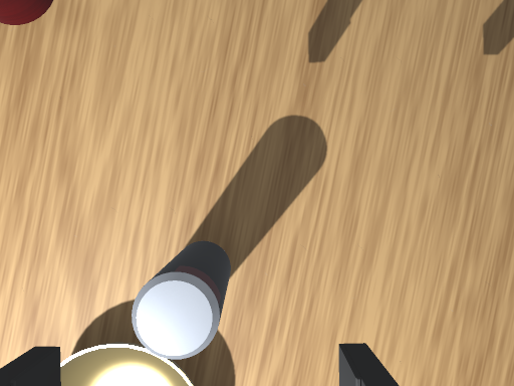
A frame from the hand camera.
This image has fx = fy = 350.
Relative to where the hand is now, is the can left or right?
Left
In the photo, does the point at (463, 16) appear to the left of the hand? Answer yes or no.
No
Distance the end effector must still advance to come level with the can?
7.1 cm
